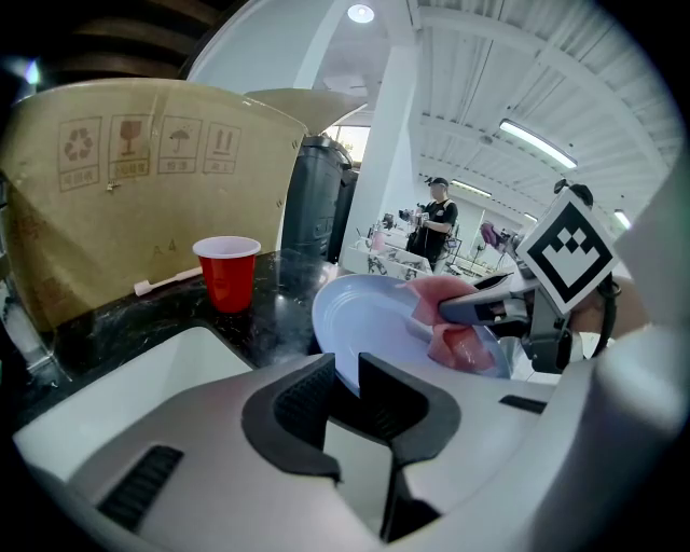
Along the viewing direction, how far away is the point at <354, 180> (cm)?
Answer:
around 136.2 cm
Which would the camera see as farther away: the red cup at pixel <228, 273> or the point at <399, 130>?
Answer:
the point at <399, 130>
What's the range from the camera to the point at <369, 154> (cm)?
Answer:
around 109.3 cm
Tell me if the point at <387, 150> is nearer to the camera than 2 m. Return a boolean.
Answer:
true
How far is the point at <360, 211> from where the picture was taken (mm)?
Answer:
around 1263 mm
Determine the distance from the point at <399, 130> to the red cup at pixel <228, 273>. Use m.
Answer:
around 1.461 m
